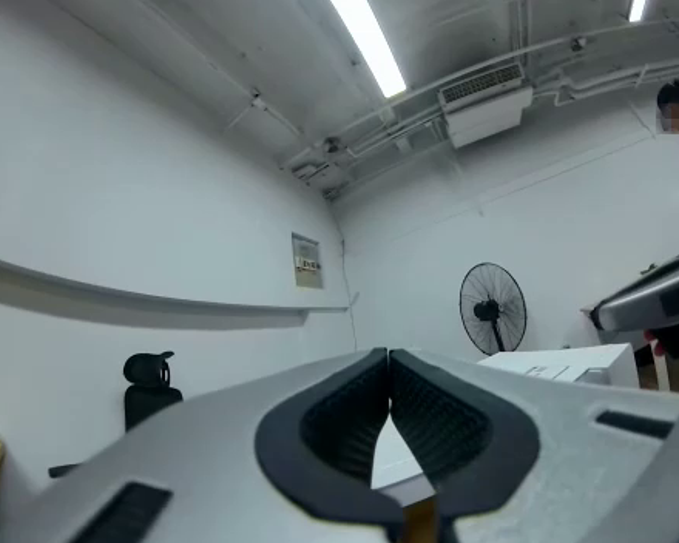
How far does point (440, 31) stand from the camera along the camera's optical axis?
1376 millimetres

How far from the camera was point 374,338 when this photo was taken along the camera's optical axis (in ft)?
9.235

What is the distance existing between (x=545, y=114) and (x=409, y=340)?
3.470m

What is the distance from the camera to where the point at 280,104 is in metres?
2.036

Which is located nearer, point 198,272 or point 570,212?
point 198,272

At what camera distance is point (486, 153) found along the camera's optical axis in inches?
90.75

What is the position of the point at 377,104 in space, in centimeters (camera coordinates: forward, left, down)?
(210.2, -34.3, -180.6)

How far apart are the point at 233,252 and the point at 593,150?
4055 mm

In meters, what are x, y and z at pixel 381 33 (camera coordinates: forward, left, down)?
(1.079, -0.203, -1.607)

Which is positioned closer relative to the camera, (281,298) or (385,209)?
(281,298)

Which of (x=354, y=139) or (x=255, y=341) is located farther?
(x=354, y=139)

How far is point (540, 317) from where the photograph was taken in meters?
1.864

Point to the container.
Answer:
[418,526]

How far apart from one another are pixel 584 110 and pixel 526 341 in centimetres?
315.6

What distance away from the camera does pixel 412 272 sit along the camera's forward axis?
2682mm

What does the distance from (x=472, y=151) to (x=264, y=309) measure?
301.1cm

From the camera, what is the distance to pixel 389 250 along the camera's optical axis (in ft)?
9.449

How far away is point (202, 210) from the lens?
165.2 centimetres
